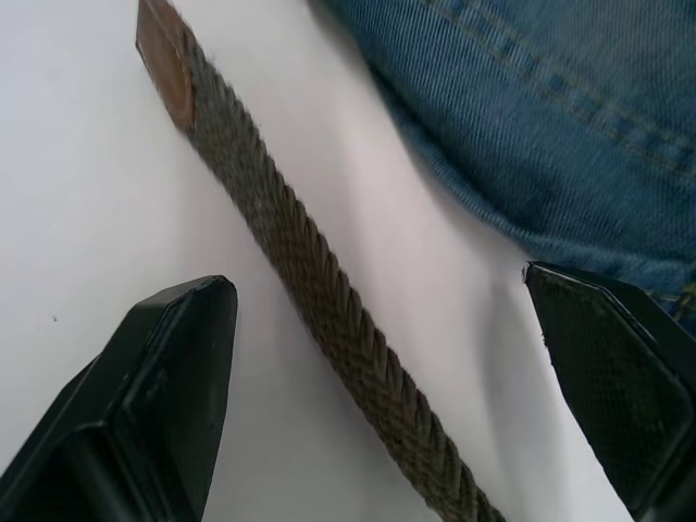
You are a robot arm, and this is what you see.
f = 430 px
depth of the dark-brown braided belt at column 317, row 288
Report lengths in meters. 0.097 m
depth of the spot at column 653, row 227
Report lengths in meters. 0.108 m
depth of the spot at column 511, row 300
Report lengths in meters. 0.112 m
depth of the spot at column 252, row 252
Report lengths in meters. 0.111 m
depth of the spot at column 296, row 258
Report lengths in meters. 0.100 m
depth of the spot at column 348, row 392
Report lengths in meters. 0.099 m
